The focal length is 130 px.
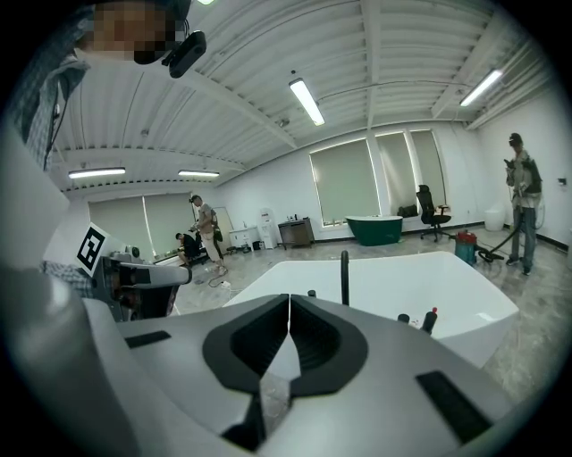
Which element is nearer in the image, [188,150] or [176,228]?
[188,150]

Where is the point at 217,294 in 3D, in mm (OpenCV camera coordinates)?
(-1155, 1124, 1886)

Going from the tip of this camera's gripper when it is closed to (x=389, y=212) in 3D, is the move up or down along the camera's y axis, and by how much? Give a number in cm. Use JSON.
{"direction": "up", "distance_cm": 38.7}

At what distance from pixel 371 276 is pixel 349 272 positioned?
175 mm

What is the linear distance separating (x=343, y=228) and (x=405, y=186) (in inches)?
77.76

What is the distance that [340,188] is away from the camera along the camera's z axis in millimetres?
3487

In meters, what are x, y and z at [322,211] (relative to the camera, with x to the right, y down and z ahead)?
(0.977, -0.434, 3.838)

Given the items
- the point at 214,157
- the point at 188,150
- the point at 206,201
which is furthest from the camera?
the point at 206,201

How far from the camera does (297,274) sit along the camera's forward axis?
3.823 ft

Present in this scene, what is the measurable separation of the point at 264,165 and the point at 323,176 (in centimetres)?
191.8

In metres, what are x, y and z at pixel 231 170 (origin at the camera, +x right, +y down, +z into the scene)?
(-2.126, -2.029, 4.511)

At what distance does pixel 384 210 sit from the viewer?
301.0cm

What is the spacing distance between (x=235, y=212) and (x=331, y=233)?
3.64 m

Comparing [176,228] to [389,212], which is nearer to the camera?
[389,212]

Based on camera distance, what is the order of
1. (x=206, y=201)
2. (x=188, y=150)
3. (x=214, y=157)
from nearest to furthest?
1. (x=188, y=150)
2. (x=214, y=157)
3. (x=206, y=201)

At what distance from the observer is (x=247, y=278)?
7.928 ft

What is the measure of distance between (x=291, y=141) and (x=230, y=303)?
11.767 feet

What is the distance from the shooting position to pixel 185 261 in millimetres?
3528

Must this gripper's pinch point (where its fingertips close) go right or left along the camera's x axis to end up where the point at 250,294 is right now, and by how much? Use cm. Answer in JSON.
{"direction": "left", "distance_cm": 26.3}

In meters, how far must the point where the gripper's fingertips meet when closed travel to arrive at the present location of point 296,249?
3.67

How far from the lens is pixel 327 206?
12.298 ft

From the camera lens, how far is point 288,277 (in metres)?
1.18

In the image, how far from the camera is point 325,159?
3.48m

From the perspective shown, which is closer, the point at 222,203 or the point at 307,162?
the point at 307,162

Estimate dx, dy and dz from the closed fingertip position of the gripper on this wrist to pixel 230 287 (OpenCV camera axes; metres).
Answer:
(-1.012, 1.026, 1.992)

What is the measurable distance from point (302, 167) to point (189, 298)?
13.421ft

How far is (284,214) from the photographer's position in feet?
13.81
